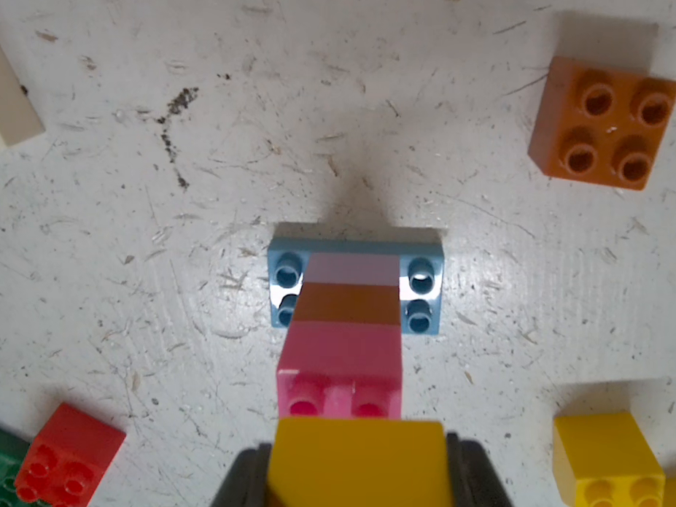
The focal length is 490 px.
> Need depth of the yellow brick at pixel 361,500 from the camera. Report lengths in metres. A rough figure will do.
0.09 metres.
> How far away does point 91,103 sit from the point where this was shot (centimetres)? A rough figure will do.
17 centimetres.
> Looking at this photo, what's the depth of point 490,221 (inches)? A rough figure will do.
7 inches.
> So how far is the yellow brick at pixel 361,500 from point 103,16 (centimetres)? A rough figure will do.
16 centimetres.
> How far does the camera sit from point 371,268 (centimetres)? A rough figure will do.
17 centimetres.
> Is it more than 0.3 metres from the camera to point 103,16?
No.
